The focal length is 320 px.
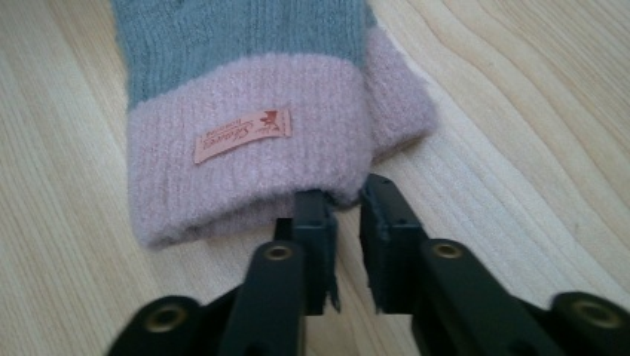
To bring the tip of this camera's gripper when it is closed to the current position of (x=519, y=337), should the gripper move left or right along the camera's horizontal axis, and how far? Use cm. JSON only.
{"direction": "right", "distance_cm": 2.2}

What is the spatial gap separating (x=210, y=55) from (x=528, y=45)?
13.6 centimetres

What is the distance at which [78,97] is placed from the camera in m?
0.14

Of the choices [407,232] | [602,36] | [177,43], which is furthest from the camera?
[602,36]

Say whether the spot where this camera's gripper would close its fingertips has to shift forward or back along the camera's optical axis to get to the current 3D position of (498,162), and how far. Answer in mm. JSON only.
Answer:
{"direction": "forward", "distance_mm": 20}

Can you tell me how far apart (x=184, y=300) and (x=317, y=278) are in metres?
0.03

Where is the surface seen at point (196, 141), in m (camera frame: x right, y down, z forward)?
(-0.034, -0.011, 0.093)

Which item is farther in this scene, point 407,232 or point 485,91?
point 485,91

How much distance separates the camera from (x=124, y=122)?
0.14 metres

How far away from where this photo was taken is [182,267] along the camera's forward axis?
0.12 metres

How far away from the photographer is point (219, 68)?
0.348 ft

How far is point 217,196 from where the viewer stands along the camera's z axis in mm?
90

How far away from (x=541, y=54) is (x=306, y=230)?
14.1cm

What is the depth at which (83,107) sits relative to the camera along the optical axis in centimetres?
14.0

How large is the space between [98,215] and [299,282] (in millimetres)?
109

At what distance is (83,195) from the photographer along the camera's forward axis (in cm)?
13.2

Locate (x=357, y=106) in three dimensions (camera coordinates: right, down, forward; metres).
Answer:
(0.013, -0.022, 0.098)

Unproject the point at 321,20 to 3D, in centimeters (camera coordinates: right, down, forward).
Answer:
(0.3, -5.9, 12.0)

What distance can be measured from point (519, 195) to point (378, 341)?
0.08 m

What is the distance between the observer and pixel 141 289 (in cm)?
12.3

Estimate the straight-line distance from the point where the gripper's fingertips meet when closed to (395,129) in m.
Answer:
0.04

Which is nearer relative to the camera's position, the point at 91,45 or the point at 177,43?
the point at 177,43

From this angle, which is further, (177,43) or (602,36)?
(602,36)

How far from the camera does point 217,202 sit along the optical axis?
0.09 m

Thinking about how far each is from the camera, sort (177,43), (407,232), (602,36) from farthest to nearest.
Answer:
(602,36) → (177,43) → (407,232)

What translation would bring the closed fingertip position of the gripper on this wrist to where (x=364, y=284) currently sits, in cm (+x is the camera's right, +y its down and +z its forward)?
(1.0, 3.2, 1.0)

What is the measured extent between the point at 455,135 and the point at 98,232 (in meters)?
0.15
